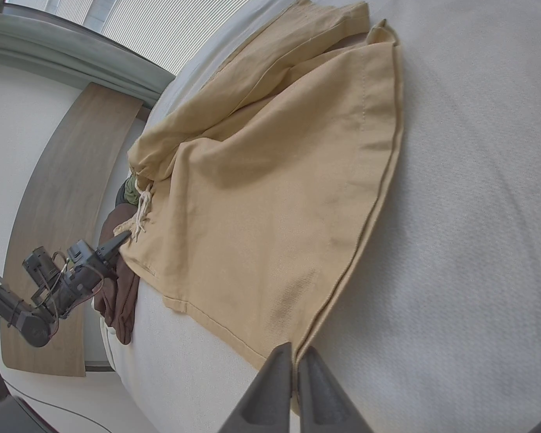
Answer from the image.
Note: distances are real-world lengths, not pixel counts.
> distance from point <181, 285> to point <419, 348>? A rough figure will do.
The estimated distance from point <419, 348> to point <181, 285> is 21 cm.
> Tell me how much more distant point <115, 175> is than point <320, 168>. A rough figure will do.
Depth-wise, point <115, 175> exceeds point <320, 168> by 82 cm.
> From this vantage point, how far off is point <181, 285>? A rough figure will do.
From the lens, point <181, 285> is about 19 cm away.
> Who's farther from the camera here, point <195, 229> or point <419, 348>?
Of point <195, 229> and point <419, 348>, the one with the larger depth is point <195, 229>.
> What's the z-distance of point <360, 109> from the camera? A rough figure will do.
Point <360, 109> is at a depth of 10 cm.
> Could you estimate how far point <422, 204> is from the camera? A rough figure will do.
By my estimate, point <422, 204> is 8 cm from the camera.
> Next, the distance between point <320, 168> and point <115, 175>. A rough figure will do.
distance from point <320, 168> to point <115, 175> is roughly 119 cm
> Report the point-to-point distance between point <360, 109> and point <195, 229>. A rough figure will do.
Taking depth into account, point <360, 109> and point <195, 229> are 17 cm apart.
